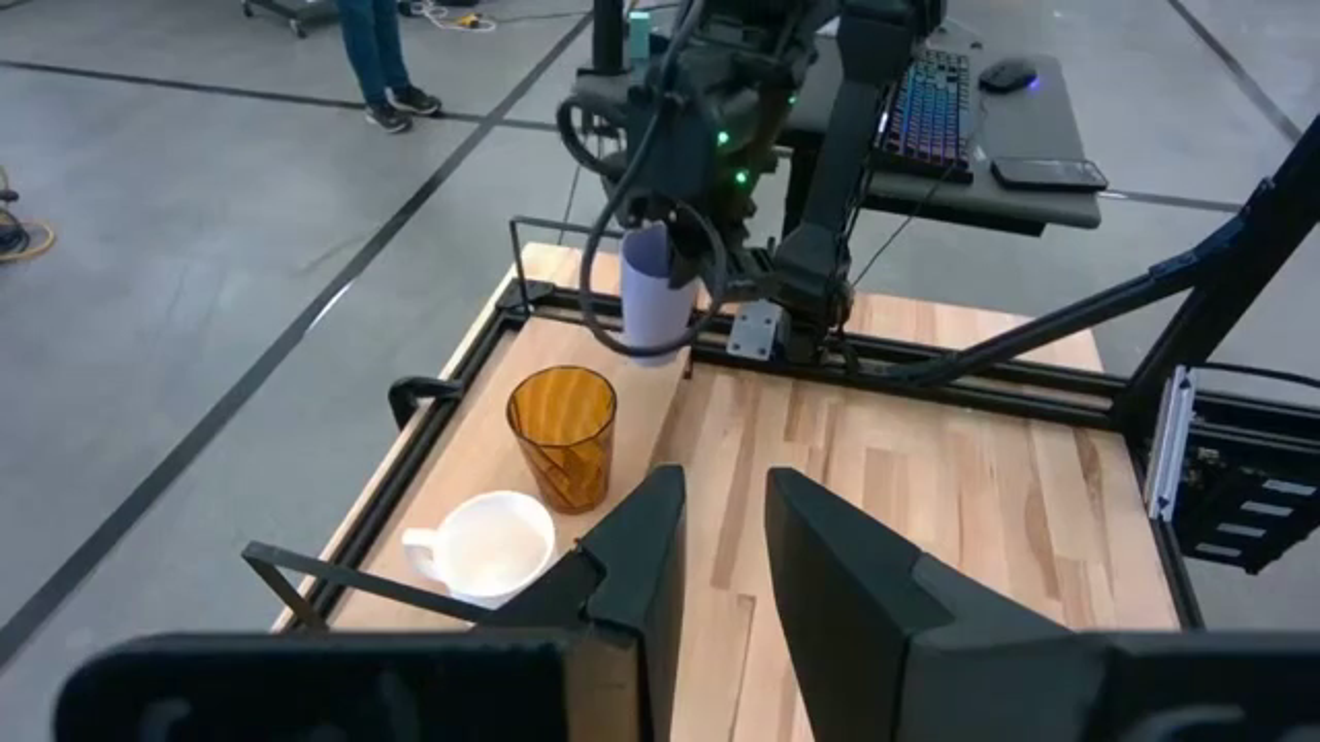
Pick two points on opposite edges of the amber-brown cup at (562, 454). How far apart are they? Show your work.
Real span ≈ 12.9 cm
Opposite edges: (562, 367), (562, 512)
Span in pixels = 512 − 367 = 145 px
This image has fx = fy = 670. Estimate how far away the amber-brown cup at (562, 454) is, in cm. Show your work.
Depth = focal length × real span / span in pixels = 670 × 12.9 / 145 = 59.6 cm
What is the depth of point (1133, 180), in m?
2.71
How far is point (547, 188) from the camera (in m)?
2.69
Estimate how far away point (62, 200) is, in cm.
258.5
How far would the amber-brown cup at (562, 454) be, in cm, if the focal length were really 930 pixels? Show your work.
Depth = focal length × real span / span in pixels = 930 × 12.9 / 145 = 82.7 cm
